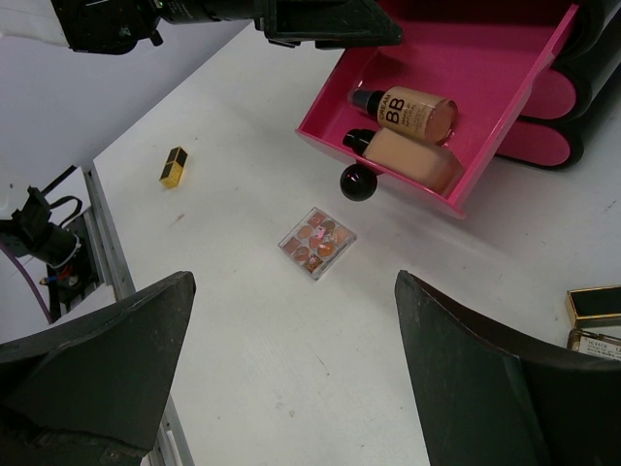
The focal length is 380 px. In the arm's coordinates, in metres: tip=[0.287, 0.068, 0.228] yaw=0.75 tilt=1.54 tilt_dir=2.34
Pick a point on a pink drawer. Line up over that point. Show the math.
Pink drawer: pixel (473, 52)
Spot straight below the gripper: (410, 406)
Gap right in the picture ≈ 0.114 m
Gap up in the picture ≈ 0.225 m
Picture right, in the arm's axes = (cos(yaw), sin(yaw)) = (cos(0.75), sin(0.75)) = (0.732, 0.682)
Picture up, in the arm's axes = (-sin(yaw), cos(yaw)) = (-0.682, 0.732)
Move = gap right × picture right + gap up × picture up = 0.114 × (0.732, 0.682) + 0.225 × (-0.682, 0.732) = (-0.070, 0.242) m
New position = tip + move = (0.287, 0.068) + (-0.070, 0.242) = (0.217, 0.310) m
Length of the move = √((-0.070)² + 0.242²) = 0.252 m
Already lined up (within 0.02 m)? 0.252 ≥ 0.02, so no
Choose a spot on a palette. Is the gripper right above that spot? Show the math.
Palette: pixel (317, 240)
Spot straight below the gripper: (410, 406)
Gap right in the picture ≈ -0.077 m
Gap up in the picture ≈ 0.184 m
Picture right, in the arm's axes = (cos(yaw), sin(yaw)) = (cos(0.75), sin(0.75)) = (0.732, 0.682)
Picture up, in the arm's axes = (-sin(yaw), cos(yaw)) = (-0.682, 0.732)
Move = gap right × picture right + gap up × picture up = -0.077 × (0.732, 0.682) + 0.184 × (-0.682, 0.732) = (-0.182, 0.082) m
New position = tip + move = (0.287, 0.068) + (-0.182, 0.082) = (0.105, 0.150) m
Length of the move = √((-0.182)² + 0.082²) = 0.200 m
Lined up (within 0.02 m)? 0.200 ≥ 0.02, so no
